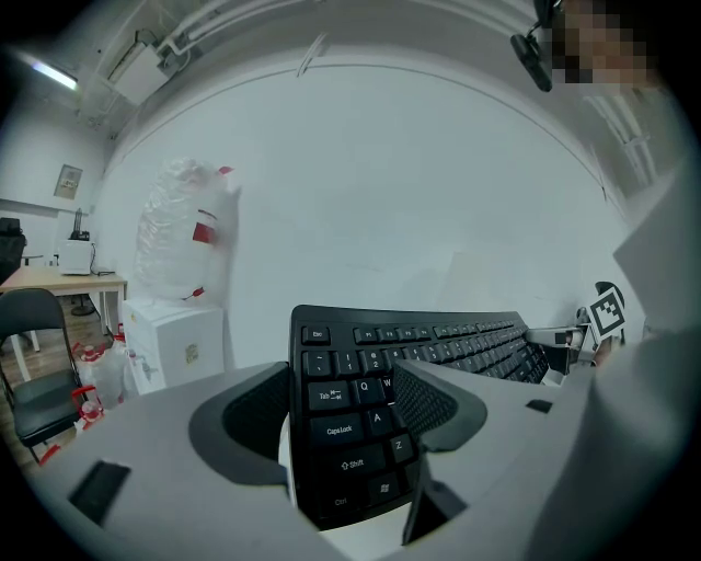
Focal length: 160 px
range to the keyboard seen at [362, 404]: 8.1 centimeters
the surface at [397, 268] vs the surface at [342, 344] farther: The surface at [397, 268]
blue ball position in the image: No blue ball visible
